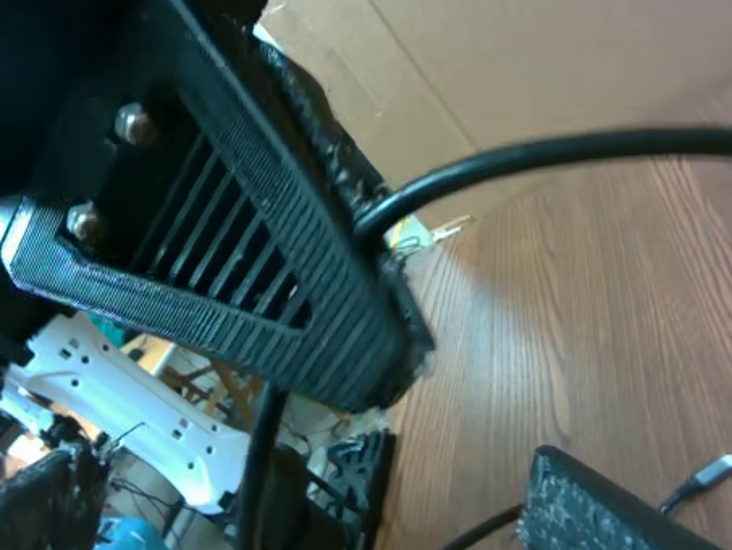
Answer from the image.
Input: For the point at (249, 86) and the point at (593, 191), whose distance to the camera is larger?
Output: the point at (593, 191)
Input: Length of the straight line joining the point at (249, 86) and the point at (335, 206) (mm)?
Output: ~25mm
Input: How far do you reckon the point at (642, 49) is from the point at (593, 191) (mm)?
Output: ~193mm
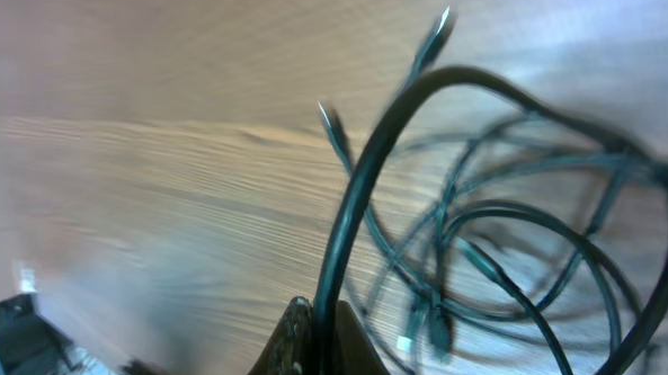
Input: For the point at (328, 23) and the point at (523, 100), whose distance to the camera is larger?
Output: the point at (328, 23)
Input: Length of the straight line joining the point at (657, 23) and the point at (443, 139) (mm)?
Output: ~109mm
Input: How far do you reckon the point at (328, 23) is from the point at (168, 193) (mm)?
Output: ~265mm
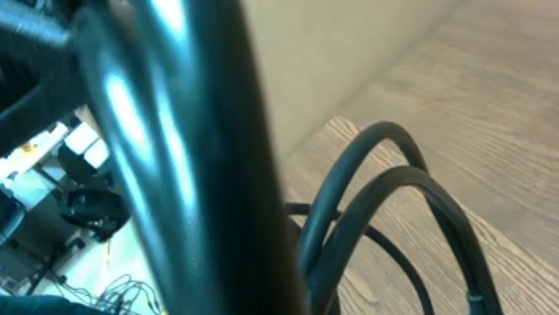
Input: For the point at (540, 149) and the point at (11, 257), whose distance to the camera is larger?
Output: the point at (11, 257)
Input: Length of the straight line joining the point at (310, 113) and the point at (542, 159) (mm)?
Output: ~493mm
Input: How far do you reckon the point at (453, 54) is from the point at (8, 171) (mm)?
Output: ~3417mm
